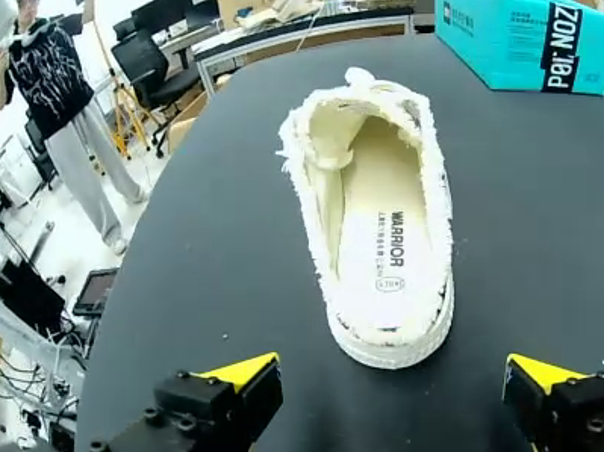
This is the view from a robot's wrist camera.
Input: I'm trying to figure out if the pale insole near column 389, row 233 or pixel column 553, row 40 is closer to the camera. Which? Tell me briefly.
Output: The pale insole near column 389, row 233, it seems.
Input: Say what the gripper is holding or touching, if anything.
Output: The gripper isn't holding or touching anything.
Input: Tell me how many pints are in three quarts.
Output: There are six pints in three quarts.
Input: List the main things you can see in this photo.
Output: Shoe, teal box, dark table, gripper jaws, office chair, person
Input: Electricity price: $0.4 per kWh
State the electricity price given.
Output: The electricity price is $0.4 per kWh.
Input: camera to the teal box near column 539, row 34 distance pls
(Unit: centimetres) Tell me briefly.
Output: Maybe 28 centimetres.
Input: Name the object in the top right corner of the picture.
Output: A teal box
